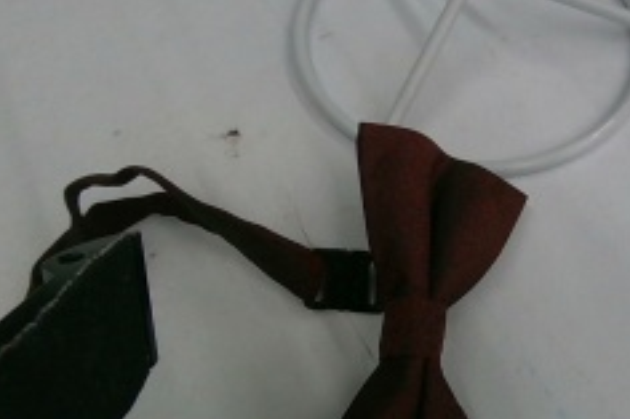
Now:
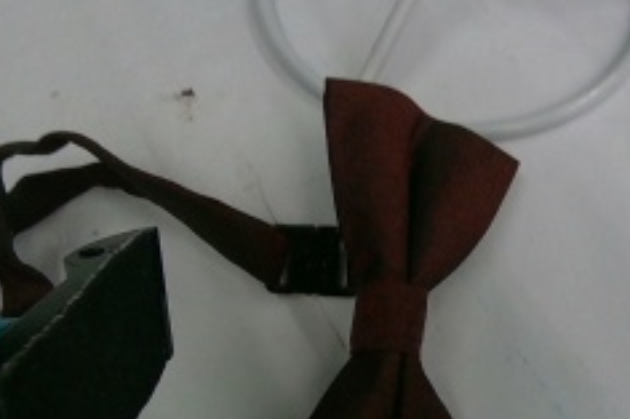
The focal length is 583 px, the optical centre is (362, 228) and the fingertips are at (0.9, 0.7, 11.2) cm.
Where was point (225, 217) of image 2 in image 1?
[269, 241]
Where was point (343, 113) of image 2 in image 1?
[373, 152]
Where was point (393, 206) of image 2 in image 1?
[417, 233]
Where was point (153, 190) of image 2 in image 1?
[207, 218]
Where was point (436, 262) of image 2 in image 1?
[454, 282]
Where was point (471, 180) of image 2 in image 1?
[484, 211]
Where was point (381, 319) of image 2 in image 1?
[406, 330]
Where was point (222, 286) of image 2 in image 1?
[264, 303]
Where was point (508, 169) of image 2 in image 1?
[517, 202]
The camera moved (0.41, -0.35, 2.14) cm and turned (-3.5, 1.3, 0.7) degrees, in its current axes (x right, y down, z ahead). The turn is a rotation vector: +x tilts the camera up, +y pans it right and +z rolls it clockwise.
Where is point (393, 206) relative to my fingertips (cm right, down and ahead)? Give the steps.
Match in image 1: (417, 233)
Lens distortion: small
With the camera's turn undone = (417, 233) rotated by (3.5, -1.3, -0.7) degrees = (404, 197)
Parallax in x = 404 − 393 = 11 px
Pixels from centre = 404 − 362 = 42 px
Depth = (focal length × move right − pixels from centre × move ahead) ÷ parallax = (583 × 0.41 − 42 × 2.14) ÷ 11 = (239.03 − 89.88) ÷ 11 = 149.15 ÷ 11 = 13.6 cm
Right of the camera = (x − centre x) × depth ÷ focal length = (393 − 362) × 13.6 ÷ 583 = 0.7 cm
Down from the camera = (y − centre y) × depth ÷ focal length = (206 − 228) × 13.6 ÷ 583 = -0.5 cm
From the fingertips = (right, down, depth) − fingertips = (0.7, -0.5, 13.6) − (0.9, 0.7, 11.2) = (-0.2, -1.2, 2.4) cm
Between the fingers? no
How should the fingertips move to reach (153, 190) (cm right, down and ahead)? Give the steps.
Match in image 1: (207, 218)
Lens distortion: small
With the camera's turn undone = (207, 218) rotated by (3.5, -1.3, -0.7) degrees = (192, 184)
Parallax in x = 192 − 153 = 39 px
Pixels from centre = 192 − 362 = -170 px
Depth = (focal length × move right − pixels from centre × move ahead) ÷ parallax = (583 × 0.41 − (-170) × 2.14) ÷ 39 = (239.03 − (-363.8)) ÷ 39 = 602.83 ÷ 39 = 15.5 cm
Right of the camera = (x − centre x) × depth ÷ focal length = (153 − 362) × 15.5 ÷ 583 = -5.6 cm
Down from the camera = (y − centre y) × depth ÷ focal length = (190 − 228) × 15.5 ÷ 583 = -1.0 cm
From the fingertips = (right, down, depth) − fingertips = (-5.6, -1.0, 15.5) − (0.9, 0.7, 11.2) = (-6.5, -1.7, 4.3) cm
Between the fingers? no
